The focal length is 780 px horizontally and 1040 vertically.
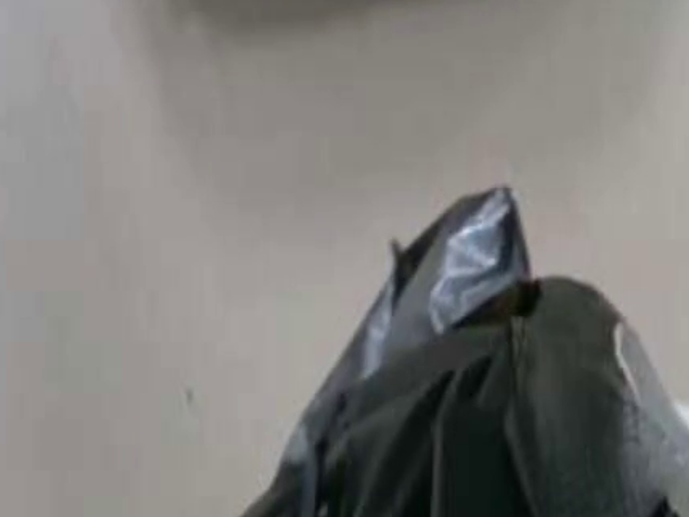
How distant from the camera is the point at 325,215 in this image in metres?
0.499

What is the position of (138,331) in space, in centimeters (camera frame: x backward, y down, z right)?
(-56.1, 3.8, -13.8)

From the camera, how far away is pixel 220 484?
0.591 m

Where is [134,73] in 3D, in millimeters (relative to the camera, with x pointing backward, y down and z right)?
(-497, -83, -123)

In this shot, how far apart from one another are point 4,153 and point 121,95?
9.1cm

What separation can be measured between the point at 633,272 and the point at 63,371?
0.400 metres

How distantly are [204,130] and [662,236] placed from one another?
0.284 metres

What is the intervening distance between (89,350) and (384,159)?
0.796ft

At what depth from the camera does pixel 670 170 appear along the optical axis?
43.8 cm

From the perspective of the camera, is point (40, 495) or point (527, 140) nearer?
point (527, 140)

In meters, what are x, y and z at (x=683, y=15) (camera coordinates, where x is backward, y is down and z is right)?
(-0.408, -0.101, 0.186)

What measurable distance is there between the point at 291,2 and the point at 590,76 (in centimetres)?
17.3

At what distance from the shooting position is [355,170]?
48.5cm

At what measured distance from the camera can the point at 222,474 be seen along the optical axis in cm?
58.8

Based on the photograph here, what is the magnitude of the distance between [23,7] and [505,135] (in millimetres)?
291

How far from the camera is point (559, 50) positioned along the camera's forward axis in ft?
1.416

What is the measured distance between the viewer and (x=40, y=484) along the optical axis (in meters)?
0.632

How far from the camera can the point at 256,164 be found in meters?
0.498

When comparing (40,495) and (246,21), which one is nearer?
(246,21)

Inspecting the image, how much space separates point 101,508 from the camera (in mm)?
625
